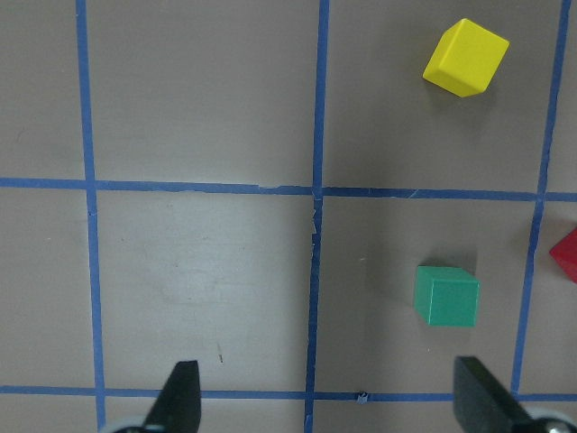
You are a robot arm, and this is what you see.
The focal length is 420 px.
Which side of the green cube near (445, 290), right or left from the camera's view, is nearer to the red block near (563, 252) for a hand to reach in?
right
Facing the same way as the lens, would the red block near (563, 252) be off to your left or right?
right
